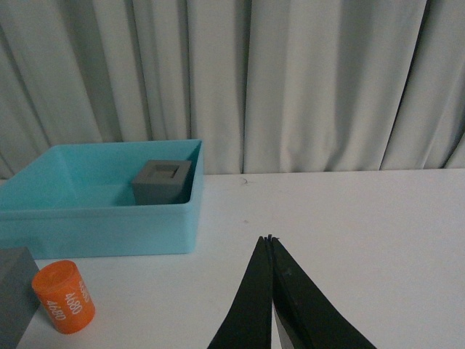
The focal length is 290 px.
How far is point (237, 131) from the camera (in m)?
0.633
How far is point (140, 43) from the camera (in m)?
0.524
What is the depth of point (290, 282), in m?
0.075
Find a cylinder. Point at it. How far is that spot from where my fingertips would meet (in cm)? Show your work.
Where the fingertips would meet: at (255, 243), depth ≈ 10.0 cm
Cylinder: at (64, 297), depth ≈ 32.7 cm
Forward = object depth − fingertip depth = 32.7 − 10.0 = 22.7 cm
Right of the fingertips ≈ -20.0 cm
Down from the fingertips ≈ 11.4 cm
Distance = √(forward² + right² + down²) = √(22.7² + (-20.0)² + 11.4²) = 32.3 cm
